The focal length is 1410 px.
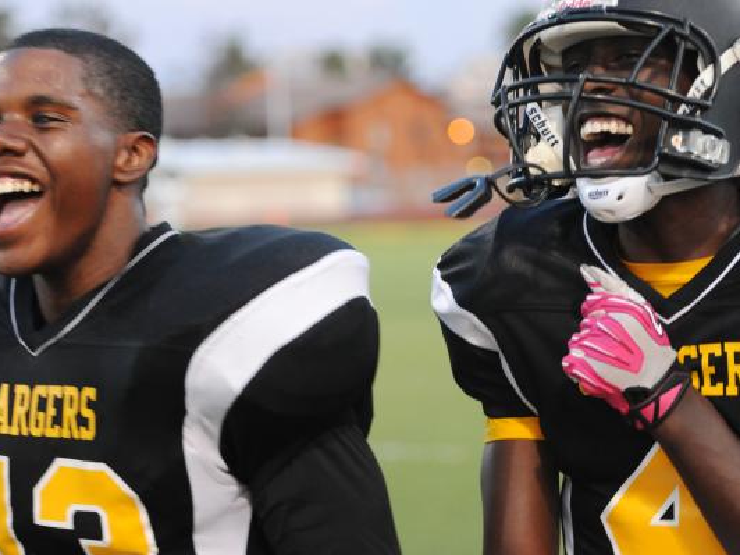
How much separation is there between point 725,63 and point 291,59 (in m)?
75.4

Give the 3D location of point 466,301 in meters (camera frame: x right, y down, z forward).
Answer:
(0.19, 0.05, 2.72)

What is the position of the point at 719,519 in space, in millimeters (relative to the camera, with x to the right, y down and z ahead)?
(590, 408, 2372)

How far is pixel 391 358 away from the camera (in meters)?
10.6

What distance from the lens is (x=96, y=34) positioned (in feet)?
9.32

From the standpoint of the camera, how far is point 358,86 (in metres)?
63.8

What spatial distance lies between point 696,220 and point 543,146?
1.04 feet

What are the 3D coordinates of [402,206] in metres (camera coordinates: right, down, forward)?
(0.93, -2.01, 39.90)

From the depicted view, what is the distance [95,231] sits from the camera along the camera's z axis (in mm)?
2659

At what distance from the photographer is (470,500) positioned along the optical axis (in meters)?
6.10

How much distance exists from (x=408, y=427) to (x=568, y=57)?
5.31 m

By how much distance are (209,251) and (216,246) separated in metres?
0.02

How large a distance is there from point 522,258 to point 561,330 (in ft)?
0.55

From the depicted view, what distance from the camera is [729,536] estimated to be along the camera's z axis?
2.39 metres

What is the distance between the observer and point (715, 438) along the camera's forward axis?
7.78 ft

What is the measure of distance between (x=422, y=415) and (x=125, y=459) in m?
5.73

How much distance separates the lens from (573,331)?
8.66 feet

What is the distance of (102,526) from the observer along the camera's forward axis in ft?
8.37
